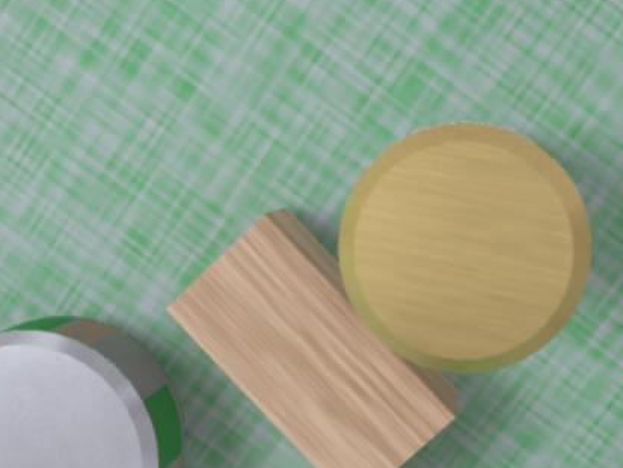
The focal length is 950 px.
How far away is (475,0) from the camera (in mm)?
318

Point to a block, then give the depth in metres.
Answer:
(313, 357), 0.309 metres

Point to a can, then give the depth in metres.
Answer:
[465, 248], 0.193 metres

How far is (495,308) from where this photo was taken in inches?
7.60

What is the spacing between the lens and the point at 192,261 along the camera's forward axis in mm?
346

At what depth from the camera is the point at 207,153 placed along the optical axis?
341 millimetres

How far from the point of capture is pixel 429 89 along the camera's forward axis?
1.062ft

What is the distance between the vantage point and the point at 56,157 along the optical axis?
0.35m

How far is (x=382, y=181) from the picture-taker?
19.5 cm

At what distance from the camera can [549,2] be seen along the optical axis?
0.31 m
